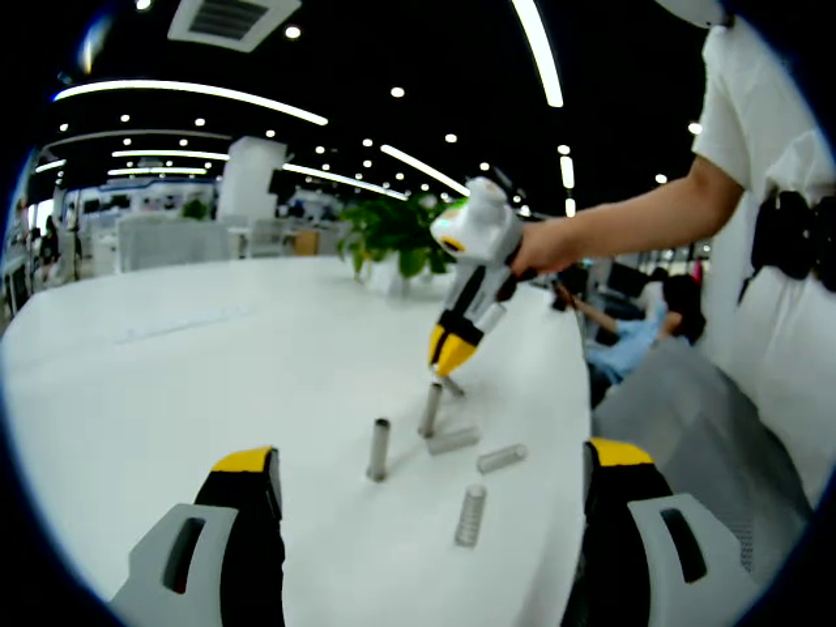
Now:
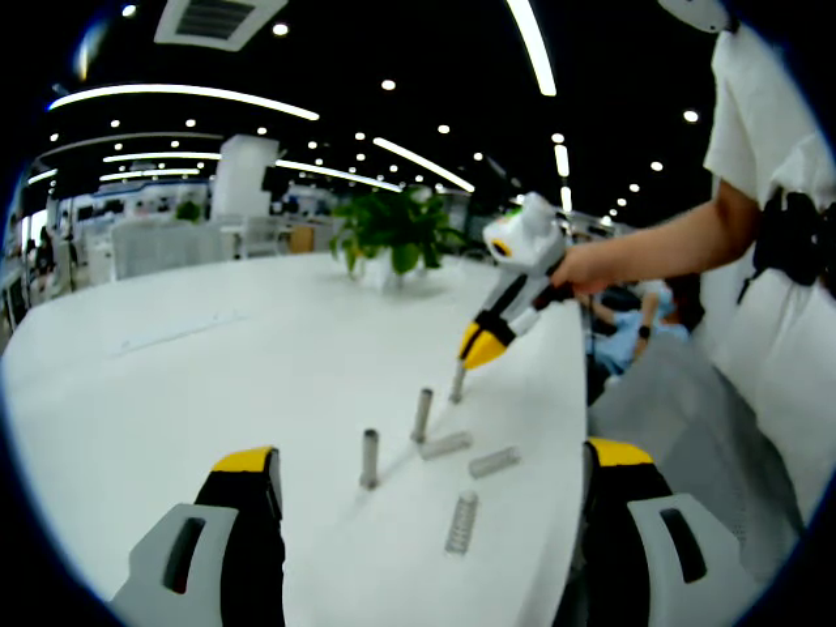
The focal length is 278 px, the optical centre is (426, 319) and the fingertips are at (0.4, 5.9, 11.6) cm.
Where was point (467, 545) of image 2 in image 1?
[476, 539]
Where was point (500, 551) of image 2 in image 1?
[508, 545]
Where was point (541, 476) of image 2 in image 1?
[545, 473]
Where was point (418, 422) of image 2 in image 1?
[427, 416]
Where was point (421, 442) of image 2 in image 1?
[428, 436]
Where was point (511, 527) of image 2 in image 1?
[518, 521]
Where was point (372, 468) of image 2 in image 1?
[382, 459]
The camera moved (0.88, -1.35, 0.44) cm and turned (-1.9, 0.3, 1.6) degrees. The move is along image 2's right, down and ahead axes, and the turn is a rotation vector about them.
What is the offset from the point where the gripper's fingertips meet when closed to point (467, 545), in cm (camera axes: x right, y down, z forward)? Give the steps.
Same point in image 1: (476, 539)
Lens distortion: too large to triangulate
Depth by eye ~ 15.0 cm
Right of the camera ~ 3.0 cm
Down from the camera ~ 16.3 cm
Offset = (right, down, depth) - fingertips = (3.0, 16.3, 15.0) - (0.4, 5.9, 11.6) = (2.6, 10.4, 3.4) cm
Between the fingers? no
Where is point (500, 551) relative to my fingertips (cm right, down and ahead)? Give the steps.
Same point in image 1: (508, 545)
Lens distortion: too large to triangulate
Depth by eye ~ 14.4 cm
Right of the camera ~ 5.4 cm
Down from the camera ~ 16.9 cm
Offset = (right, down, depth) - fingertips = (5.4, 16.9, 14.4) - (0.4, 5.9, 11.6) = (5.0, 11.0, 2.8) cm
Between the fingers? no
